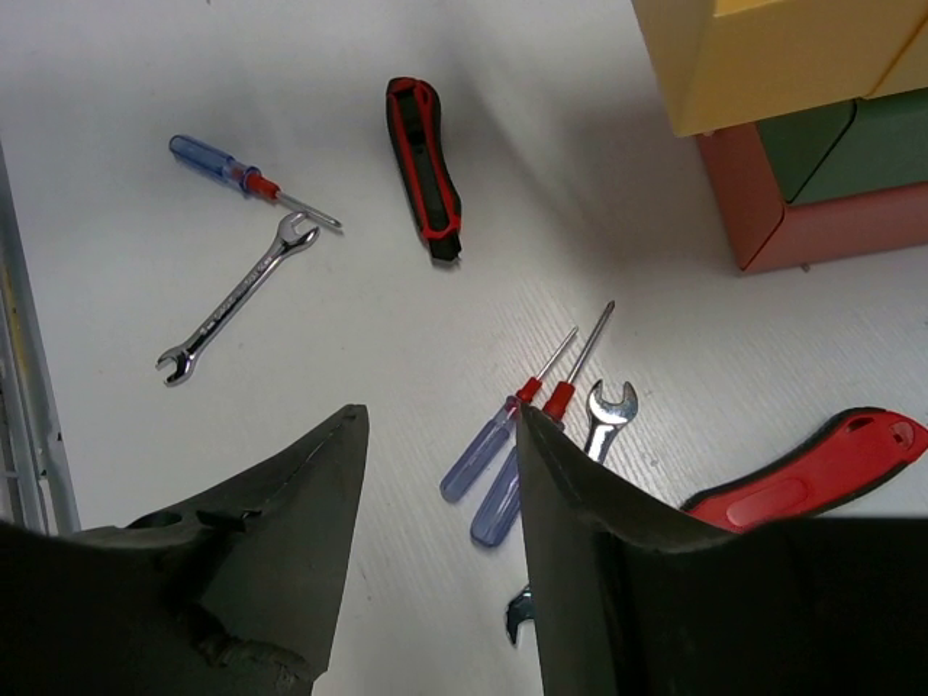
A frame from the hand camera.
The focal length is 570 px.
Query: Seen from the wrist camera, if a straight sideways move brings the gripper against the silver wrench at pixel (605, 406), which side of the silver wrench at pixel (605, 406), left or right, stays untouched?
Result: Right.
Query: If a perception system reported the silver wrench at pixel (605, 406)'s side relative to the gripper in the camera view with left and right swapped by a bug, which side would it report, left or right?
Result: Left.
